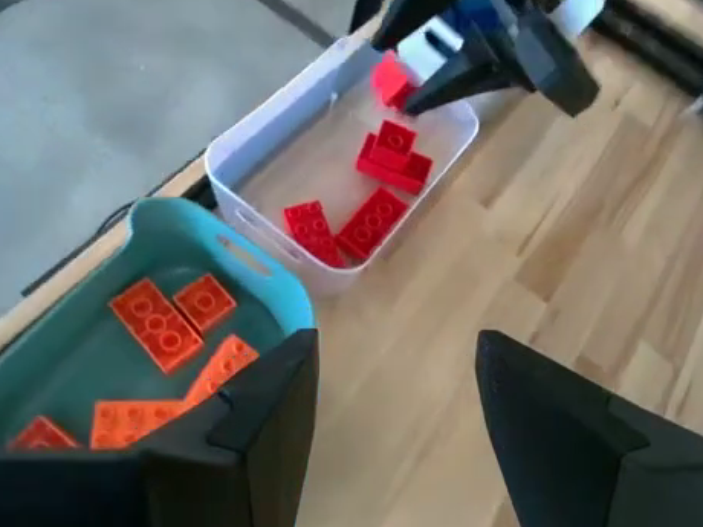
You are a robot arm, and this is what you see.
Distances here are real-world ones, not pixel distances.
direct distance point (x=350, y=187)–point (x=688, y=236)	35.2 cm
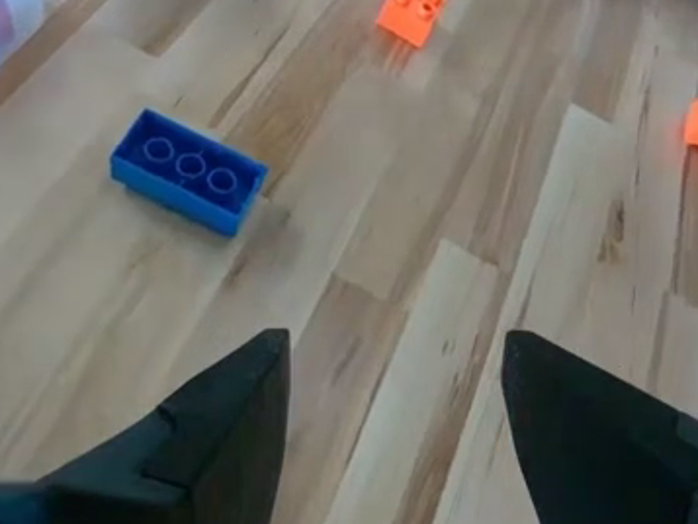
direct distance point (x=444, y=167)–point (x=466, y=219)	3.4 cm
